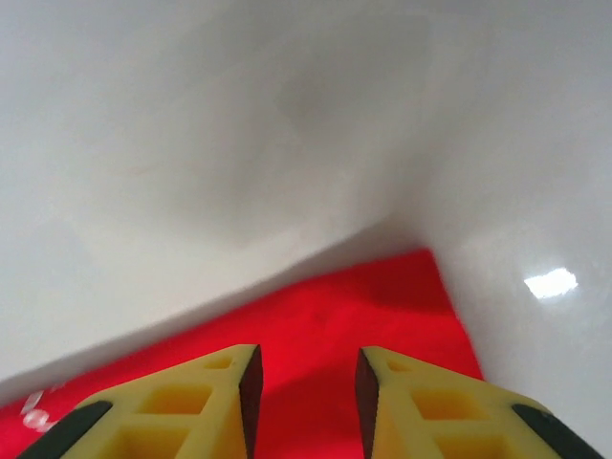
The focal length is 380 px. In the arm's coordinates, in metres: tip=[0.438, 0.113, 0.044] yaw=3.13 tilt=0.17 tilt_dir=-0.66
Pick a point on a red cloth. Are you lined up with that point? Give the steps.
Red cloth: pixel (311, 325)
Spot straight below the gripper: (319, 313)
Gap right in the picture ~ -0.003 m
Gap up in the picture ~ -0.005 m
Picture right, in the arm's axes = (cos(yaw), sin(yaw)) = (cos(3.13), sin(3.13)) = (-1.000, 0.012)
Picture up, in the arm's axes = (-sin(yaw), cos(yaw)) = (-0.012, -1.000)
Move = gap right * picture right + gap up * picture up = -0.003 * (-1.000, 0.012) + (-0.005) * (-0.012, -1.000) = (0.003, 0.005) m
Target = tip + move = (0.438, 0.113) + (0.003, 0.005) = (0.441, 0.118) m
Length of the move = sqrt(0.003**2 + 0.005**2) = 0.006 m
Lined up (within 0.02 m)? 0.006 < 0.02, so yes
